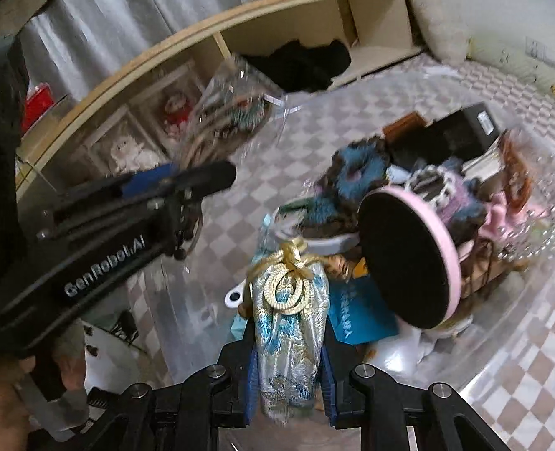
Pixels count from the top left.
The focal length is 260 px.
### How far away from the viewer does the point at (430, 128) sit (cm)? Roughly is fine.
20

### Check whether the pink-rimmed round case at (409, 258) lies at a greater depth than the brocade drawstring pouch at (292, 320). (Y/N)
Y.

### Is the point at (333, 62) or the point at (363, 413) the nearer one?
point at (363, 413)

